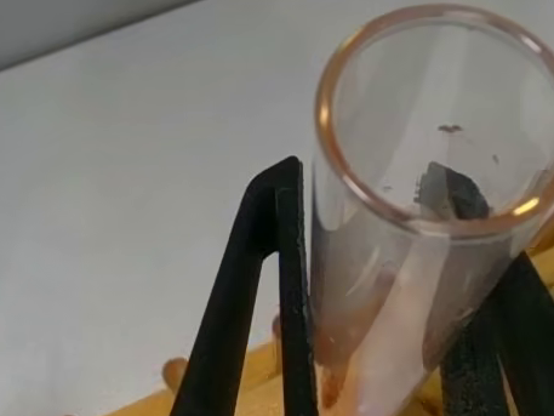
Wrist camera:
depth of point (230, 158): 309 millimeters
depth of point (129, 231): 297 millimeters
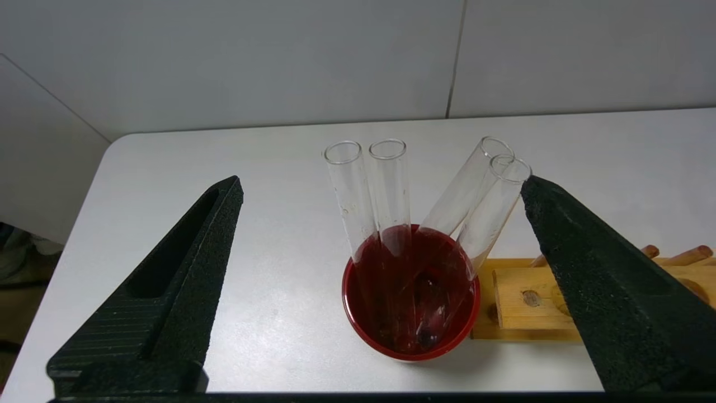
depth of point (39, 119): 417 millimeters
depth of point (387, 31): 292 millimeters
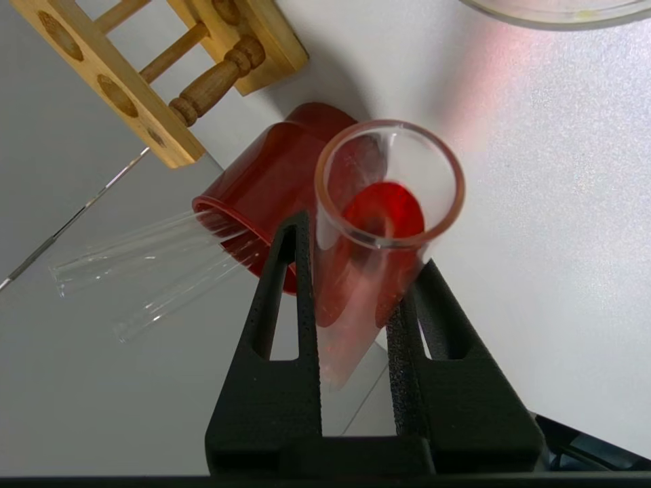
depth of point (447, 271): 322 millimeters
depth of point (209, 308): 444 millimeters
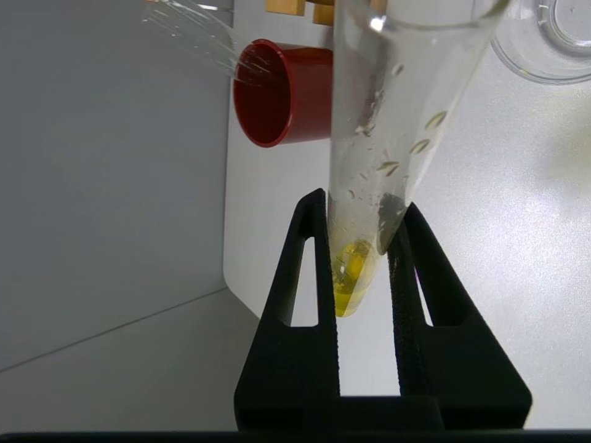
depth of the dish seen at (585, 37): 215 millimeters
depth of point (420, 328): 79 millimeters
